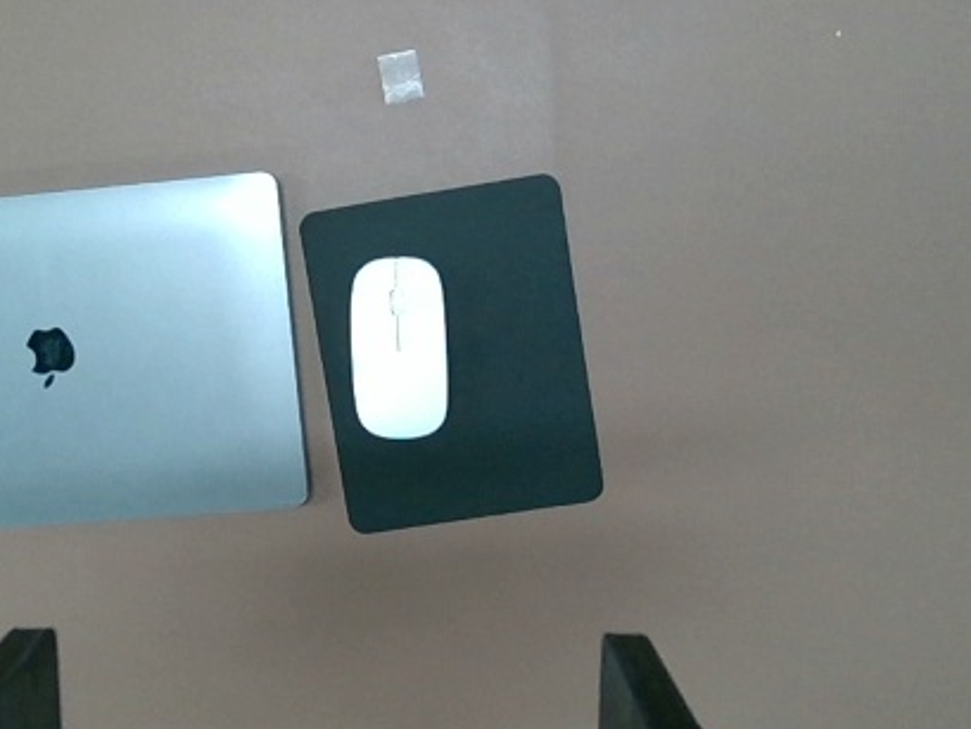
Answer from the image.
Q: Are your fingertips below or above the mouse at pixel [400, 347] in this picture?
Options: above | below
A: below
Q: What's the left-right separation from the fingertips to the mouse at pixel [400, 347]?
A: right: 1.6 centimetres
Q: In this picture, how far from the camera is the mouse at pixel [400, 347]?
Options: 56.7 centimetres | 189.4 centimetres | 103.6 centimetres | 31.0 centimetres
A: 56.7 centimetres
